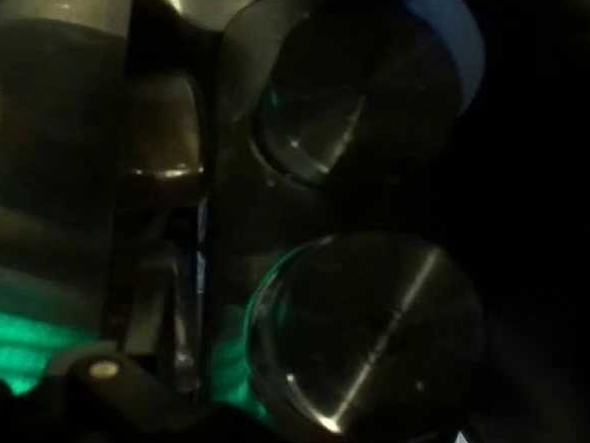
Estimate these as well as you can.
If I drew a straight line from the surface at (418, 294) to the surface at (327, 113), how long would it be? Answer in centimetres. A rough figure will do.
around 5 cm
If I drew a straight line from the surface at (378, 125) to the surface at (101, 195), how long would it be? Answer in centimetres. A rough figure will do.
around 7 cm
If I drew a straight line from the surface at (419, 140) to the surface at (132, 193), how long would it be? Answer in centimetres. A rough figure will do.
around 8 cm
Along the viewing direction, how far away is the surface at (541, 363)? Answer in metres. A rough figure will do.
around 0.34 m
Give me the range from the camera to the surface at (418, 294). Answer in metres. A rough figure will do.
around 0.15 m
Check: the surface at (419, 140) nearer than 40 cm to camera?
yep
